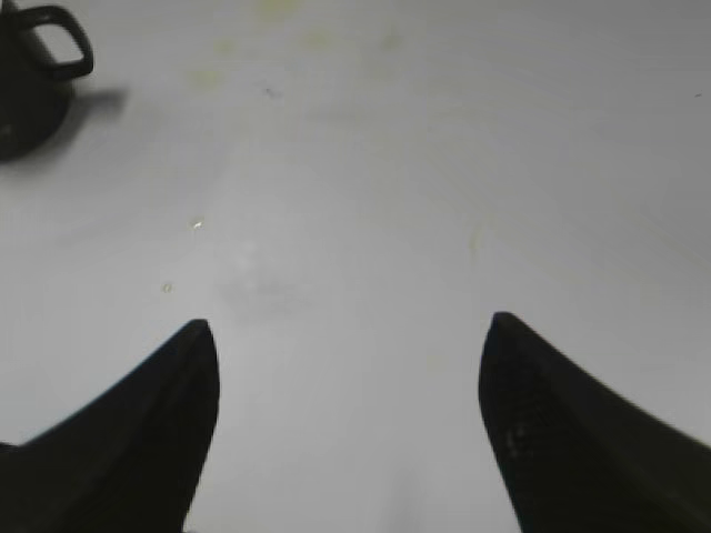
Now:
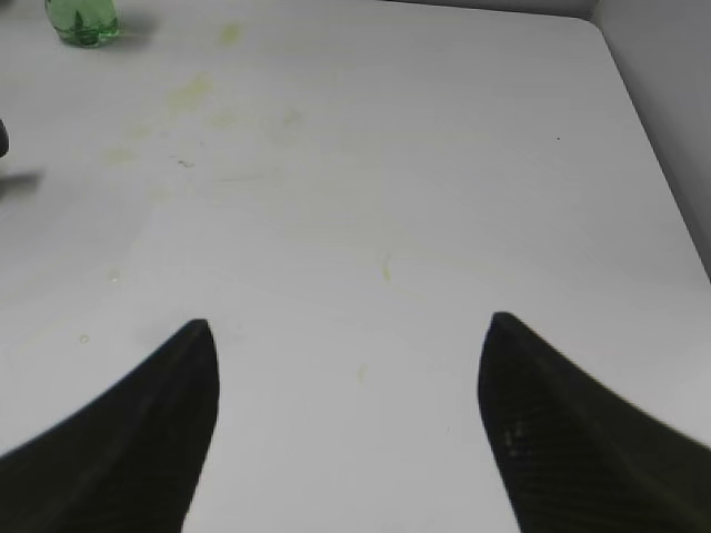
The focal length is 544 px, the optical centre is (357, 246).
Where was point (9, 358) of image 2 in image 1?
[98, 297]
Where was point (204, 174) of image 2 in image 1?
[292, 109]
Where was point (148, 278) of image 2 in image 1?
[230, 226]
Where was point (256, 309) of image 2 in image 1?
[335, 273]
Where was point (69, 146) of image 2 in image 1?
[154, 61]
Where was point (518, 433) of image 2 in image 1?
on the gripper
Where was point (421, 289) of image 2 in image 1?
[512, 271]
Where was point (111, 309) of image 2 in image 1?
[194, 256]
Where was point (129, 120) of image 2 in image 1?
[216, 33]
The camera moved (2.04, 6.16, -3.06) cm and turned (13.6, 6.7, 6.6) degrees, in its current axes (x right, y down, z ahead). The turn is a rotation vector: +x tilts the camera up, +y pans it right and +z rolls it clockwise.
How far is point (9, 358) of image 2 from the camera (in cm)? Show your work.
Match in image 1: (98, 297)
Lens distortion: small
Corrected for the turn = (98, 297) rotated by (-13.6, -6.7, -6.6) degrees = (12, 479)
Parallax in y = 479 - 358 = 121 px
Pixels from centre = 479 - 246 = 233 px
Depth = (focal length * move down - pixels from centre * move ahead) / parallax = (544 * 6.16 - 233 * (-3.06)) / 121 = (3351.04 - (-712.98)) / 121 = 4064.02 / 121 = 33.6 cm
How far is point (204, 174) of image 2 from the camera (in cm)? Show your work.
Match in image 1: (292, 109)
Lens distortion: small
Corrected for the turn = (292, 109) rotated by (-13.6, -6.7, -6.6) degrees = (221, 251)
Parallax in y = 251 - 174 = 77 px
Pixels from centre = 251 - 246 = 5 px
Depth = (focal length * move down - pixels from centre * move ahead) / parallax = (544 * 6.16 - 5 * (-3.06)) / 77 = (3351.04 - (-15.3)) / 77 = 3366.34 / 77 = 43.7 cm
